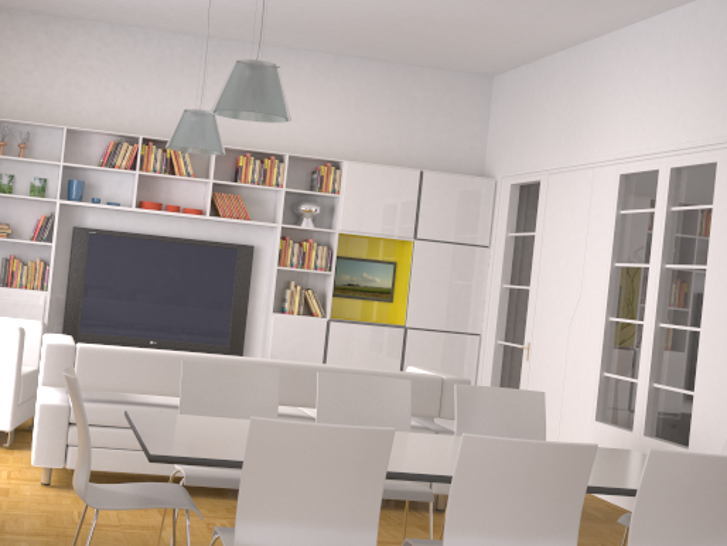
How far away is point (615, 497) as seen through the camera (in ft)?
29.5

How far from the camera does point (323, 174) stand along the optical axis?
37.9ft

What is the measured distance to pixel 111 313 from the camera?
36.9ft

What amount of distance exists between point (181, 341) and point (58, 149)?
2.07 m

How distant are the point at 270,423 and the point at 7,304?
24.4ft

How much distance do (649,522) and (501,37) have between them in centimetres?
667

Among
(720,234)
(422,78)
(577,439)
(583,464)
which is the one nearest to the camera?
(583,464)

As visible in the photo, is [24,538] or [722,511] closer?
[722,511]

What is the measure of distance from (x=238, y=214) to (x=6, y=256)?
2114 mm

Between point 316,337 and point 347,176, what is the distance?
1509 millimetres

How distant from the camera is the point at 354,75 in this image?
11939 mm

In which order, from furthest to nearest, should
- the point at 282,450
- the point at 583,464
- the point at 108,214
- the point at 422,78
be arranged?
the point at 422,78
the point at 108,214
the point at 583,464
the point at 282,450

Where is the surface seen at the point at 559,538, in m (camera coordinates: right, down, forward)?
(0.65, 0.89, 4.26)

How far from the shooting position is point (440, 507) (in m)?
7.87

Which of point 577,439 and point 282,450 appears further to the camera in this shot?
point 577,439

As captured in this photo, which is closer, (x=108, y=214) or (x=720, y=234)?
(x=720, y=234)

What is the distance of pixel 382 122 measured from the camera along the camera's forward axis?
39.4 ft

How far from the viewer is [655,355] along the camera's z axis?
8711mm

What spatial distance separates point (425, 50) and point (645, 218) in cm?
307

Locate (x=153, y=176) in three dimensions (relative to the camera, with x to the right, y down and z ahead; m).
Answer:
(-1.89, -0.87, 11.21)

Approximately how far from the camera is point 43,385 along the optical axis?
23.6 feet

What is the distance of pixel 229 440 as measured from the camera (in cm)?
481

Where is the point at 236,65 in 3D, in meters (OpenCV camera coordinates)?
(-0.71, -1.16, 7.00)
